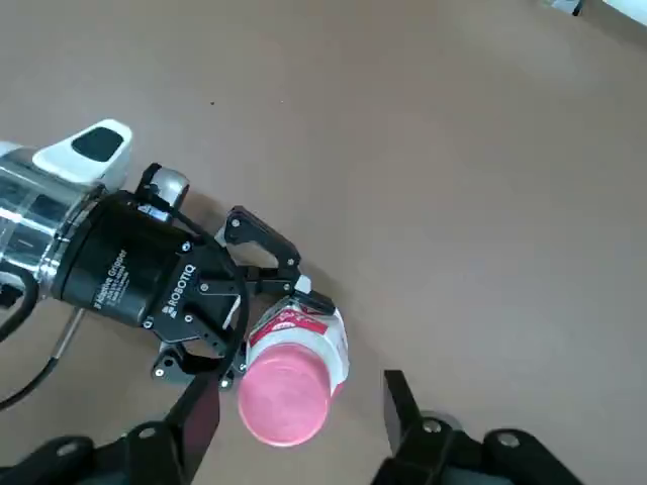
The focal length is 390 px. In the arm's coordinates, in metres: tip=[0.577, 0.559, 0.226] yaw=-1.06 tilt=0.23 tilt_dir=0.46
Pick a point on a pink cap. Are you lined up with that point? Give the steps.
Pink cap: pixel (284, 393)
Going straight down, the gripper lands at: (304, 375)
Error right in the image: about -0.009 m
Error up in the image: about -0.008 m
Image right, in the arm's axes = (cos(yaw), sin(yaw)) = (cos(-1.06), sin(-1.06)) = (0.489, -0.872)
Image up, in the arm's axes = (-sin(yaw), cos(yaw)) = (0.872, 0.489)
Move = error right * image right + error up * image up = -0.009 * (0.489, -0.872) + (-0.008) * (0.872, 0.489) = (-0.011, 0.004) m
New position = tip + move = (0.577, 0.559) + (-0.011, 0.004) = (0.566, 0.563) m
Length of the move = sqrt((-0.011)^2 + 0.004^2) = 0.012 m
Lined up (within 0.02 m)? 0.012 < 0.02, so yes
